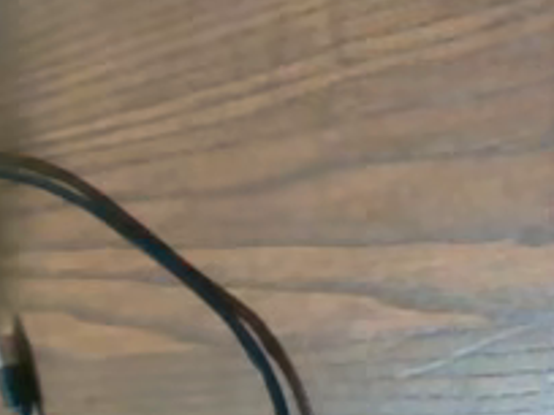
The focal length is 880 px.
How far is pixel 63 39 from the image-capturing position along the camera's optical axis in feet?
1.14

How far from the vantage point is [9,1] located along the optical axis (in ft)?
1.19

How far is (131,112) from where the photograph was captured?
0.33 m

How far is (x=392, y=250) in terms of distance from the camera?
0.28 m

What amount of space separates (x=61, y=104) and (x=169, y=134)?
5.8cm

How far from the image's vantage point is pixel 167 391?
1.064ft

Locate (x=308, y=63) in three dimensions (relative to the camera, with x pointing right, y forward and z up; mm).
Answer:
(9, 289, 47)

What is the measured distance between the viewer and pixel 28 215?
0.36 metres

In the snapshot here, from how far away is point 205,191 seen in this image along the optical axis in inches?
12.29

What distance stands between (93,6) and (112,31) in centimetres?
1.4

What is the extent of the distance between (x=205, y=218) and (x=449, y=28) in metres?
0.11

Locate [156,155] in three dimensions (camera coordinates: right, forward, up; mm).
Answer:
(-46, 324, 19)

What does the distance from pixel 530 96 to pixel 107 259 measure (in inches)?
6.64

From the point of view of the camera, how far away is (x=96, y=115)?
0.34 meters

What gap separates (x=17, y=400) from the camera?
0.36 m

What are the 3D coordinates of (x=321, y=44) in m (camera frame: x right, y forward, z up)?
(0.013, 0.286, 0.052)

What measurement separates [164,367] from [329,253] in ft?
0.27

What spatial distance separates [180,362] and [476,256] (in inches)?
4.63
